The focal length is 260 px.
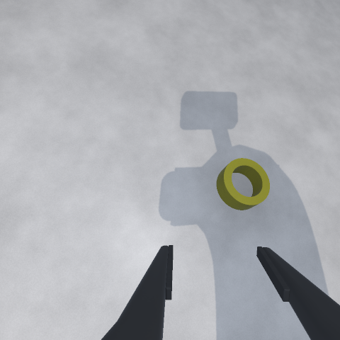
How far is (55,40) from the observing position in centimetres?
28.9

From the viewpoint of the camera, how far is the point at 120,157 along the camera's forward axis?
25.1 cm

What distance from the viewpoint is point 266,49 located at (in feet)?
1.174

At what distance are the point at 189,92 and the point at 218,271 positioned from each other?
192mm

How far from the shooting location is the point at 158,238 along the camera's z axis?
0.753 feet

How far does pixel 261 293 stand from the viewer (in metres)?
0.229

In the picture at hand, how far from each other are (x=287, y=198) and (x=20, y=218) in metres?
0.249

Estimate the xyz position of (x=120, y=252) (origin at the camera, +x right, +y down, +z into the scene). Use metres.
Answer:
(-0.041, 0.068, 0.219)

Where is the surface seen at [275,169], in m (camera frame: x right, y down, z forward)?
(0.115, 0.000, 0.284)

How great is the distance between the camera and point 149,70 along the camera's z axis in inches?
11.81

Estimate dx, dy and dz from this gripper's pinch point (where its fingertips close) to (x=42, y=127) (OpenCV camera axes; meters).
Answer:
(-0.141, -0.081, 0.113)

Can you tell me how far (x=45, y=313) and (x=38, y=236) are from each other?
56 millimetres

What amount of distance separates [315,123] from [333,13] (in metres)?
0.247

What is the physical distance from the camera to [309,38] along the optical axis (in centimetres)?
39.0

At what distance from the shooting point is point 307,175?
0.290 m

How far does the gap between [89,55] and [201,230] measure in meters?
0.221

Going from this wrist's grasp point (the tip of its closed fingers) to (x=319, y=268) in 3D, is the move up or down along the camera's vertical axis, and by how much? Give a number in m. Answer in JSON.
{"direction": "down", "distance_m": 0.054}

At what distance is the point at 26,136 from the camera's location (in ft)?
0.788

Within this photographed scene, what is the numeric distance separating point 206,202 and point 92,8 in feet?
0.873

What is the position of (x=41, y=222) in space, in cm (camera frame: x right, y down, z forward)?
(-10.3, 4.3, 21.5)
